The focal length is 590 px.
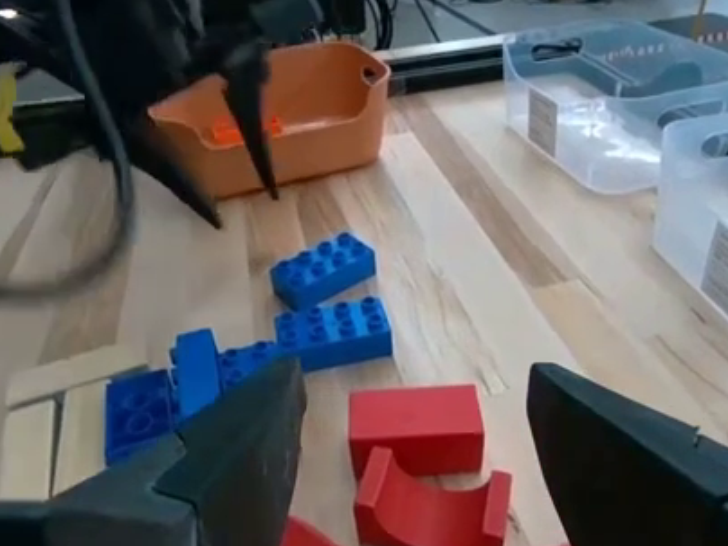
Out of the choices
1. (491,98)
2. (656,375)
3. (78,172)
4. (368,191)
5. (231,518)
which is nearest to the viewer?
(231,518)

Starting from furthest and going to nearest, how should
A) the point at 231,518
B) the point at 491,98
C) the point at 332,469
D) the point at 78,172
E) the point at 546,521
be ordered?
the point at 491,98, the point at 78,172, the point at 332,469, the point at 546,521, the point at 231,518

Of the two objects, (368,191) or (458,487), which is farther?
(368,191)

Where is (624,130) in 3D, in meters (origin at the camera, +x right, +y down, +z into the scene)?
(0.196, -0.107, 0.444)

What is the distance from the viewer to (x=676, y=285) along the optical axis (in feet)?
1.219

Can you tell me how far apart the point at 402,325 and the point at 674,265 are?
0.185 meters

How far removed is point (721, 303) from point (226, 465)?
35.2cm

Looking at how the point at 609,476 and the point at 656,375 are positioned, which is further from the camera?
the point at 656,375

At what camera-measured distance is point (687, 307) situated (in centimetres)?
35.3

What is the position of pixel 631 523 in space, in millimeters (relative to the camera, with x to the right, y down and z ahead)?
(34, 32, 73)

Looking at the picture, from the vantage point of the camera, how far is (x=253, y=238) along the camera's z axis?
18.04 inches

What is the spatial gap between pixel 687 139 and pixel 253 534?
394mm

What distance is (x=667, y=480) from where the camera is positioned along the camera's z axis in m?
0.066

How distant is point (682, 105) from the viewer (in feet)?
1.387

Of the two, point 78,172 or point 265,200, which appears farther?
point 78,172

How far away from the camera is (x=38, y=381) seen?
0.343 meters

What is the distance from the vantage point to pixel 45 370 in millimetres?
350

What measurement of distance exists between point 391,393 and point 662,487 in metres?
0.215

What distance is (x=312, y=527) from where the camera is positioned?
23.9 centimetres

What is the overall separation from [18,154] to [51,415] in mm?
138

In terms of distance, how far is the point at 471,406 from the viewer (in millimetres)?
267

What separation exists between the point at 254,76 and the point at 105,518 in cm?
30.2

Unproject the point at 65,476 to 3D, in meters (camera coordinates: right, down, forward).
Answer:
(-0.147, 0.100, 0.288)
